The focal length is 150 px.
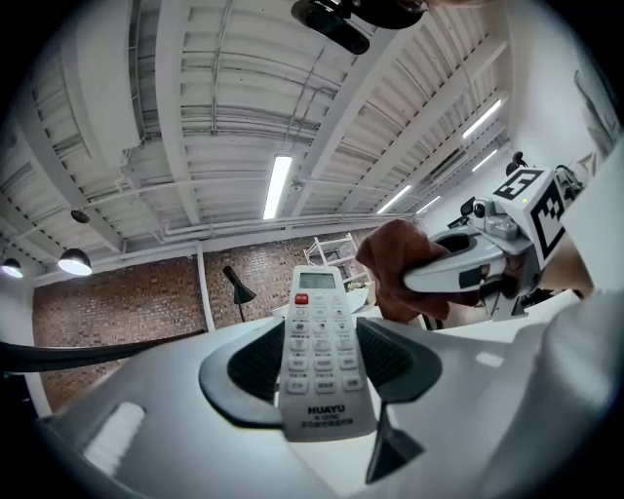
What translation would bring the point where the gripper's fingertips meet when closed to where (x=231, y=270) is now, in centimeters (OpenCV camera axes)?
(-40.4, 6.1, 53.0)

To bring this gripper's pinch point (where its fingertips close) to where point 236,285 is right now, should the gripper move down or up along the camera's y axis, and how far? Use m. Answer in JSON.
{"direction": "down", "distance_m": 0.145}

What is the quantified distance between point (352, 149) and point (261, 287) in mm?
3070

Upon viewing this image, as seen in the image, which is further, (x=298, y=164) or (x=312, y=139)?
(x=298, y=164)

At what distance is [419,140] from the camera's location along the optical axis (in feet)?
8.009

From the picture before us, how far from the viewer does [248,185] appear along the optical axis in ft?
7.518

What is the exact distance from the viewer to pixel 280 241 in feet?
10.770

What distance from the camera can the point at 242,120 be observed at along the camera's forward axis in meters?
1.322

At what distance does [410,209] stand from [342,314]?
22.838ft

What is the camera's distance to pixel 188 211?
186.8cm

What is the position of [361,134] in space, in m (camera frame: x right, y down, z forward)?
(0.771, -1.883, 2.090)

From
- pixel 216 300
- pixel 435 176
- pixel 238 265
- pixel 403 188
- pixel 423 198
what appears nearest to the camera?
pixel 216 300

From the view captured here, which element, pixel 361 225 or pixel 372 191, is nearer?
pixel 372 191

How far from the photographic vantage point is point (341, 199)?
12.532ft

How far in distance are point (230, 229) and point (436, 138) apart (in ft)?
16.306

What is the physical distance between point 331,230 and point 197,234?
10.312 feet

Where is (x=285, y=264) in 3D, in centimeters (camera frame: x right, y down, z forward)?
(-64.2, 38.8, 308.2)

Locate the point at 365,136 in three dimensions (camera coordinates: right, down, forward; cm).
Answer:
(85.8, -189.9, 214.7)

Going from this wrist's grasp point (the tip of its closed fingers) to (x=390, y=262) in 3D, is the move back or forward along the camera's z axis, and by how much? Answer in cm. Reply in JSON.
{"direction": "forward", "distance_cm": 3.6}

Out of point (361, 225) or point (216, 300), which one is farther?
point (361, 225)

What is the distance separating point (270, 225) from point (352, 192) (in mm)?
2214

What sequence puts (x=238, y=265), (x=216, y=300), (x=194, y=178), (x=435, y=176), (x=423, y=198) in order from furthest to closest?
(x=423, y=198), (x=435, y=176), (x=238, y=265), (x=216, y=300), (x=194, y=178)

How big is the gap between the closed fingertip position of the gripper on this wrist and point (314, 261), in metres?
3.283

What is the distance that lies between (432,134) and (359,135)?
6.447 ft

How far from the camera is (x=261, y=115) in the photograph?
54.17 inches

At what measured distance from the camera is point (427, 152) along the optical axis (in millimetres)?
2870

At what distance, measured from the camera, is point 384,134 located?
2185 mm
